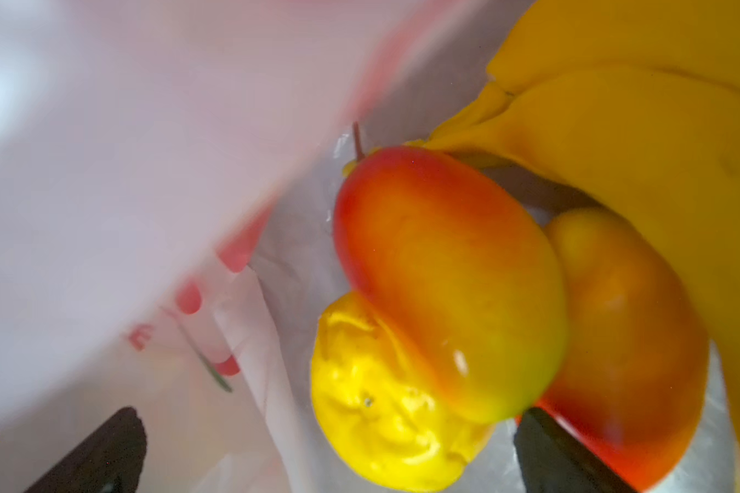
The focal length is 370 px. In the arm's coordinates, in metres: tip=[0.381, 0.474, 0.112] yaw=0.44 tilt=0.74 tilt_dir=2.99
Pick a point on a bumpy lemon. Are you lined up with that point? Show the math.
Bumpy lemon: pixel (403, 441)
Spot straight below the gripper: (386, 388)
Error right in the image ≈ 0.006 m
Error up in the image ≈ -0.015 m
Image right, in the arm's axes = (cos(yaw), sin(yaw)) = (cos(0.44), sin(0.44)) = (0.905, 0.426)
Image up, in the arm's axes = (-sin(yaw), cos(yaw)) = (-0.426, 0.905)
Move = error right × image right + error up × image up = 0.006 × (0.905, 0.426) + (-0.015) × (-0.426, 0.905) = (0.012, -0.011) m
Target = tip + move = (0.381, 0.474) + (0.012, -0.011) = (0.393, 0.463) m
Distance to move = √(0.012² + (-0.011)²) = 0.016 m
Lined up (within 0.02 m)? 0.016 < 0.02, so yes
